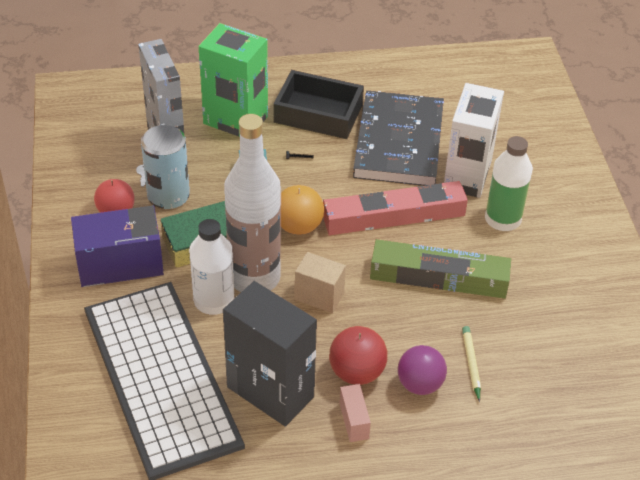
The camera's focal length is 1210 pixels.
The estimated depth of pixel (x=411, y=101) from the camera is two hundred two centimetres.
The image puts the bottle at pixel (x=211, y=268) at a depth of one hundred sixty-five centimetres.
Along the camera's viewing axis, pixel (x=345, y=113) is two hundred two centimetres out.
From the lens, the box at pixel (x=319, y=282) is about one hundred sixty-nine centimetres away.
The image puts the keyboard at pixel (x=163, y=381) at a depth of one hundred sixty-two centimetres.
From where the picture was taken, pixel (x=301, y=43) is about three hundred fourteen centimetres away.
The range from the camera to pixel (x=509, y=66) is two hundred twelve centimetres.
